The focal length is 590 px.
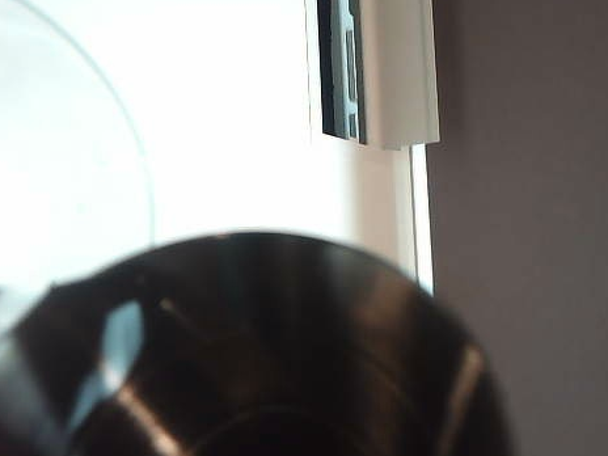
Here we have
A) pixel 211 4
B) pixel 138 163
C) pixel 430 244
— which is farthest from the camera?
pixel 430 244

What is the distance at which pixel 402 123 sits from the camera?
524 millimetres

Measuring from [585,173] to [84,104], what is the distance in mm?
365

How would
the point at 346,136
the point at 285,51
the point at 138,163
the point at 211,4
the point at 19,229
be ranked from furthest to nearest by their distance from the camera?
the point at 346,136 > the point at 285,51 > the point at 211,4 > the point at 138,163 > the point at 19,229

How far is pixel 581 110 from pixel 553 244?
0.359ft

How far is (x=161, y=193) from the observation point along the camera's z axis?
0.350 meters

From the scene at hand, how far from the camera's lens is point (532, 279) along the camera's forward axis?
0.484m

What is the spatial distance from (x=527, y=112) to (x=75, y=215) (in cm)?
36.3

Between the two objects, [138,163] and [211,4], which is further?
[211,4]

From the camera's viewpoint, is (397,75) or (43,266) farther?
(397,75)

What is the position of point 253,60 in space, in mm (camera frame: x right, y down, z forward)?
(-35, -116, 417)

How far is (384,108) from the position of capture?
53.5 cm

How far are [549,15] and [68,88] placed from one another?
0.376 m

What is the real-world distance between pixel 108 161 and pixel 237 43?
5.31 inches

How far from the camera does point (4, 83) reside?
288mm

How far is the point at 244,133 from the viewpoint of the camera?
0.405 meters

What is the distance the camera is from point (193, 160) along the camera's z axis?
14.55 inches

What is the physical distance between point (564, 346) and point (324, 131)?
25.8 centimetres

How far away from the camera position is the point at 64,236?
30.4cm

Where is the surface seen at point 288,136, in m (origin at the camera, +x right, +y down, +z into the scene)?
(-0.011, -0.067, 0.440)

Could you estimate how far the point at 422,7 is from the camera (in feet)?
1.697

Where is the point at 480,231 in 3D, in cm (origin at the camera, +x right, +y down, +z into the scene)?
(15.5, 0.3, 51.5)

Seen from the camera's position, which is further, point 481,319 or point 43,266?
point 481,319
